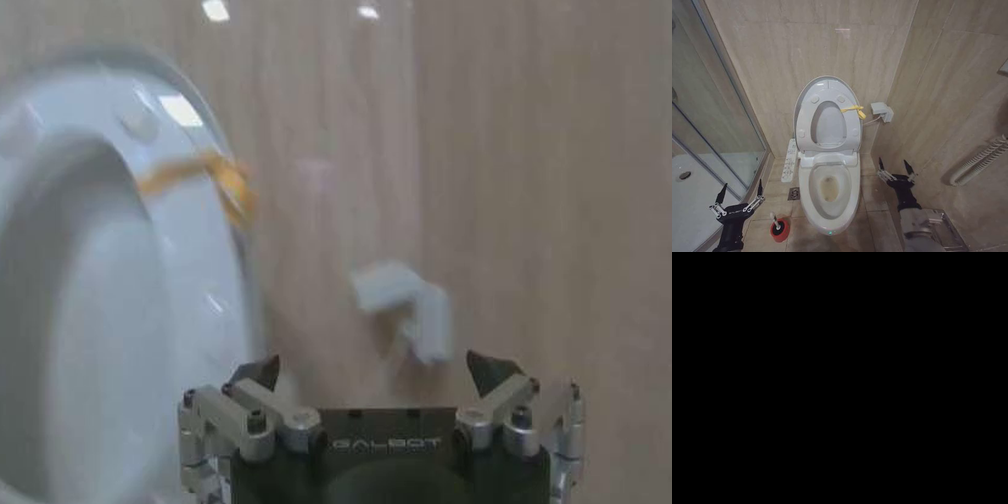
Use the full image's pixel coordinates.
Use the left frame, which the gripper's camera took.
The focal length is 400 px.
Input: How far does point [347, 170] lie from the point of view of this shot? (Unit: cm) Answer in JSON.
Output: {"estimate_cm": 73.8}
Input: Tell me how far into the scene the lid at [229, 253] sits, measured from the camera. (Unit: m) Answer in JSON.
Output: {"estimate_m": 0.396}
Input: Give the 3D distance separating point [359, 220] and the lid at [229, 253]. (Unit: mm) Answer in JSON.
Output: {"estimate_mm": 376}
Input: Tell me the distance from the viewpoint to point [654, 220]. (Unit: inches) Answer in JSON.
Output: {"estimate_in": 10.9}
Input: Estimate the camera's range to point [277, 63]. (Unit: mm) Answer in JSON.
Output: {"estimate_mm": 733}
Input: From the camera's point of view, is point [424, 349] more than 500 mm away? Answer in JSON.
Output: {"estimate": true}
